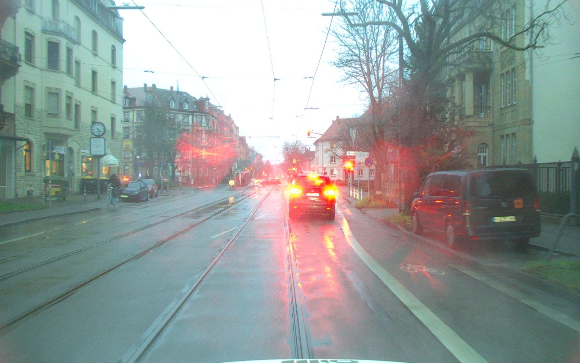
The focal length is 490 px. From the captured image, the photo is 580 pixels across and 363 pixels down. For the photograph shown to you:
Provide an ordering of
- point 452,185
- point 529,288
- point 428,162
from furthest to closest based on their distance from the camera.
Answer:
point 428,162, point 452,185, point 529,288

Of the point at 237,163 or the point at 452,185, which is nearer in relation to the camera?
the point at 452,185

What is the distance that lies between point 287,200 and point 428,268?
34.2 ft

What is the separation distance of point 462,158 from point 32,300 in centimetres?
3120

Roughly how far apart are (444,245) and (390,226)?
5710 millimetres

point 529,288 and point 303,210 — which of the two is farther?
point 303,210

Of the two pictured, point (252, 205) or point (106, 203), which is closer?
point (106, 203)

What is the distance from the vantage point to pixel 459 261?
34.0 ft

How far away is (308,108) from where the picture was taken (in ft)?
172

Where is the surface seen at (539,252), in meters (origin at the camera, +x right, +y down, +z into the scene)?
(5.47, 1.58, 10.91)

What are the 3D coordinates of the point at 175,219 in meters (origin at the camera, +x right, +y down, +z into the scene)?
(-4.52, 1.49, 18.52)

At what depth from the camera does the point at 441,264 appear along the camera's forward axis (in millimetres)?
9732

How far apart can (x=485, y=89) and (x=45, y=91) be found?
3193 centimetres

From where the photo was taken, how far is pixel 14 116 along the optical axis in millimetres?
30728

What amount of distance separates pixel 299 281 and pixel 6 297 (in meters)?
3.96

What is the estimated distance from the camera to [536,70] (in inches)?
1191

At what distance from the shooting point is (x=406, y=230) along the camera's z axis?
1658 cm

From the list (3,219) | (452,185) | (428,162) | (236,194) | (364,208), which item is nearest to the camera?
(452,185)

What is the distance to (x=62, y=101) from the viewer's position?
115ft

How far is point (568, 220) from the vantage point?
8.73 metres

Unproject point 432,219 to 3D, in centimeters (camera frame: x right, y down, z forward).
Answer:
(318, 90, 1131)

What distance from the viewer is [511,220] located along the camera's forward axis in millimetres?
11132

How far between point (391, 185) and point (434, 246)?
92.8 feet
